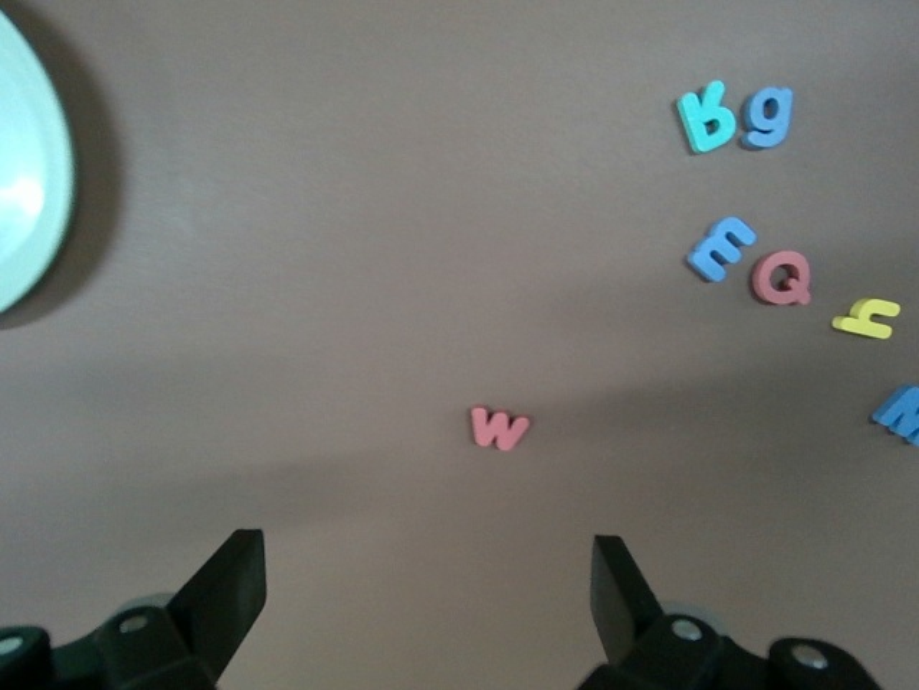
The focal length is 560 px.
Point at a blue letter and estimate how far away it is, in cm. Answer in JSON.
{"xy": [715, 250], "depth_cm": 33.5}
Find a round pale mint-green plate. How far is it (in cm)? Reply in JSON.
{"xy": [36, 150], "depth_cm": 30.4}
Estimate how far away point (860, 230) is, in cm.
34.3
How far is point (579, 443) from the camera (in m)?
0.363
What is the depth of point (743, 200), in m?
0.336
